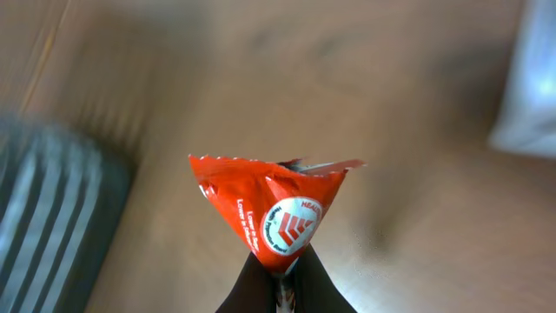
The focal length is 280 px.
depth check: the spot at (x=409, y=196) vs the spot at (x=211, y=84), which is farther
spot at (x=211, y=84)
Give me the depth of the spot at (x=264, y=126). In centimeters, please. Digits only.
29
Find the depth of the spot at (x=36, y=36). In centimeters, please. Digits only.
61
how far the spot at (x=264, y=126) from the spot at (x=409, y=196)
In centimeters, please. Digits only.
15
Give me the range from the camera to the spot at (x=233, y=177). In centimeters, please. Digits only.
6
